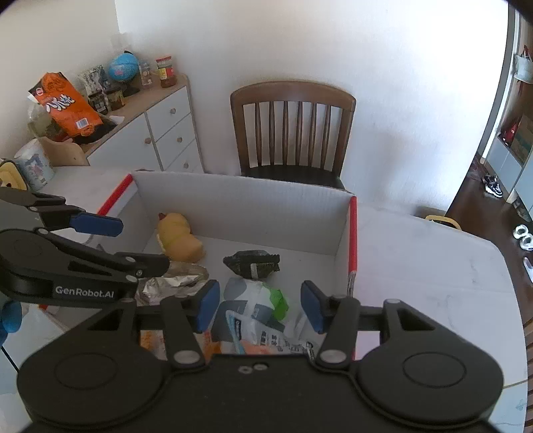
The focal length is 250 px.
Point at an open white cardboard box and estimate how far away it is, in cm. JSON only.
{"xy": [250, 207], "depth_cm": 28.3}
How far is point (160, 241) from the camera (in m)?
0.30
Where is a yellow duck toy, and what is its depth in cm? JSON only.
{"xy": [180, 241], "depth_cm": 28.6}
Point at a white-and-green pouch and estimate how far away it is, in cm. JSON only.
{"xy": [257, 296], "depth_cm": 23.4}
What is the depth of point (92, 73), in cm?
68.5
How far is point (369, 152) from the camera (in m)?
0.93
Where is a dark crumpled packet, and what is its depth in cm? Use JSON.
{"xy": [252, 263], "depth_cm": 25.0}
